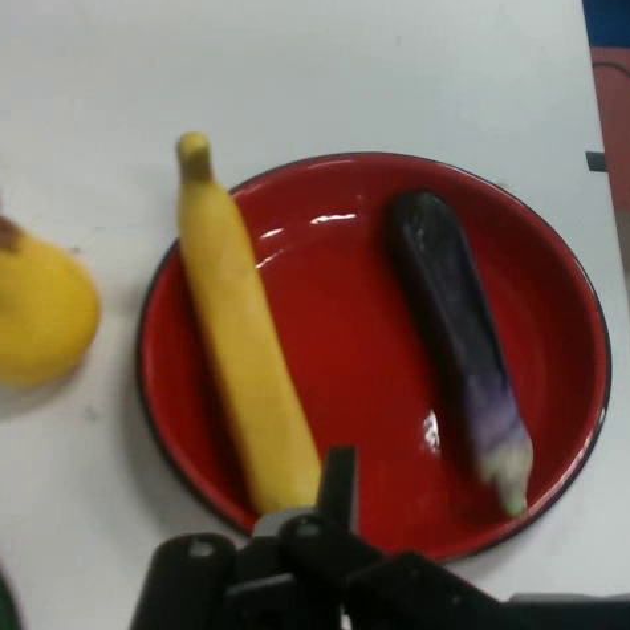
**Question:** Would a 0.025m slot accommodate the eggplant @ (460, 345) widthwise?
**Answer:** no

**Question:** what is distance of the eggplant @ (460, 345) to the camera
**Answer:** 42.1cm

